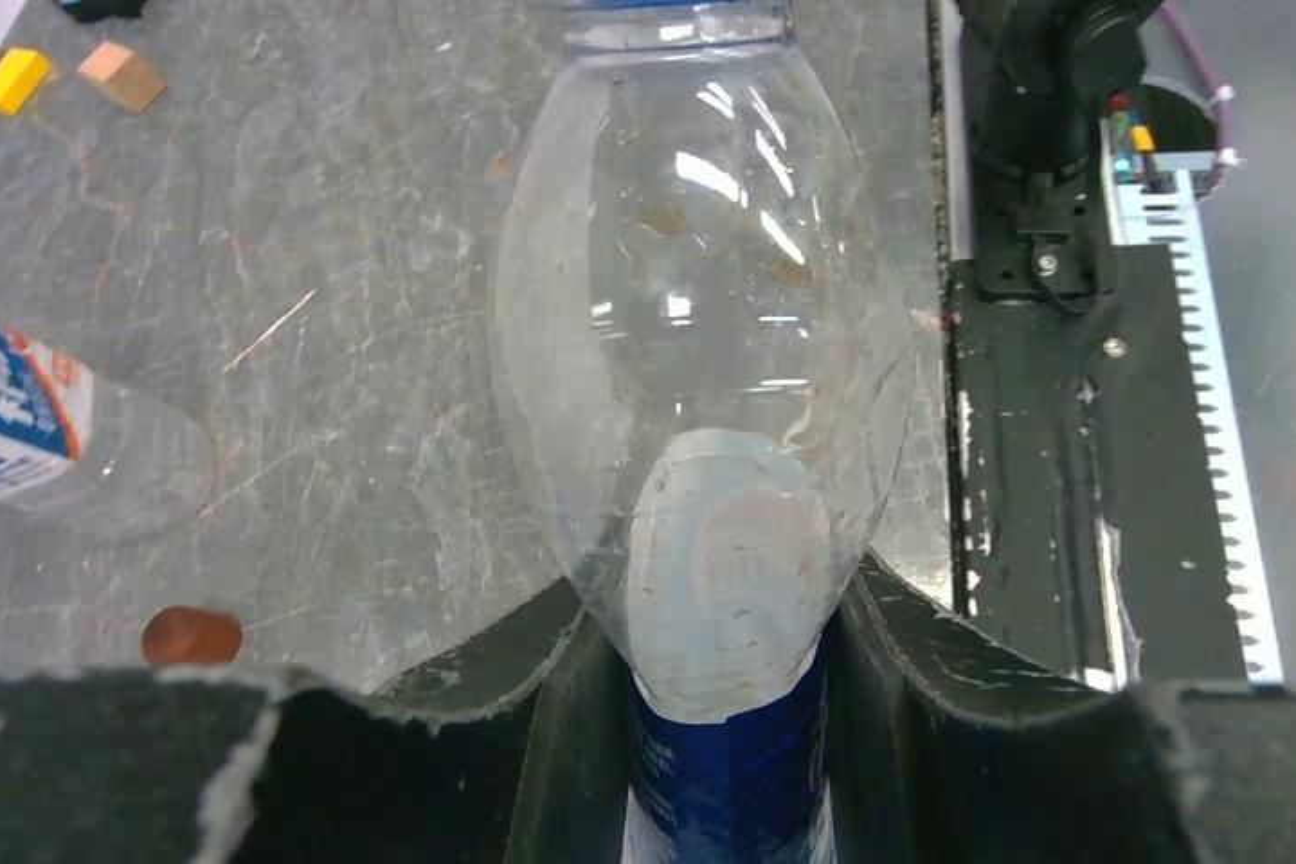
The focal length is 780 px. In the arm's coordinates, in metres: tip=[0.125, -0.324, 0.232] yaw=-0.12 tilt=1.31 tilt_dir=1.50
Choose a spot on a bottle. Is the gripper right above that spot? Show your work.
Bottle: at (85, 454)
Spot straight below the gripper: (730, 531)
Offset right in the image ≈ -0.319 m
Offset up in the image ≈ 0.093 m
Image right, in the arm's axes = (cos(yaw), sin(yaw)) = (cos(-0.12), sin(-0.12)) = (0.993, -0.120)
Image up, in the arm's axes = (-sin(yaw), cos(yaw)) = (0.120, 0.993)
Move = offset right * image right + offset up * image up = -0.319 * (0.993, -0.120) + 0.093 * (0.120, 0.993) = (-0.306, 0.131) m
Goal = tip + move = (0.125, -0.324) + (-0.306, 0.131) = (-0.181, -0.193) m
Length of the move = sqrt((-0.306)^2 + 0.131^2) = 0.333 m
Lined up (within 0.02 m)? 0.333 >= 0.02, so no
